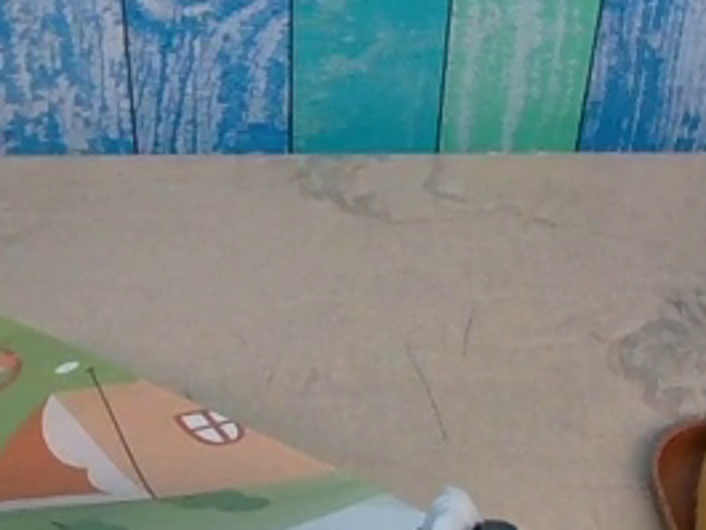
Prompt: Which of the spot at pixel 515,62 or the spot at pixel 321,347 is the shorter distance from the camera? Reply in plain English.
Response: Of the spot at pixel 515,62 and the spot at pixel 321,347, nearest the camera position is the spot at pixel 321,347.

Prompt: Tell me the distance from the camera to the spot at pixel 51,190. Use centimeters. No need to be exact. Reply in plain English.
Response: The distance between the lens and the spot at pixel 51,190 is 61cm.

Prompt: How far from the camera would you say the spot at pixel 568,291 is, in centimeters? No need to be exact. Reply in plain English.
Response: Seen from the camera, the spot at pixel 568,291 lies at a depth of 55cm.

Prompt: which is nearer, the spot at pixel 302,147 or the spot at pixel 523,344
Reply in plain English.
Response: Between the spot at pixel 302,147 and the spot at pixel 523,344, the one more in the foreground is the spot at pixel 523,344.

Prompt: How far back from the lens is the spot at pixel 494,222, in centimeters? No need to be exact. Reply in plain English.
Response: Judging by eye, the spot at pixel 494,222 is 60cm from the camera.

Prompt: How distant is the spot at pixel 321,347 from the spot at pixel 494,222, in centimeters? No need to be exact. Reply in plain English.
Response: Measured point to point, the spot at pixel 494,222 and the spot at pixel 321,347 are 14cm apart.

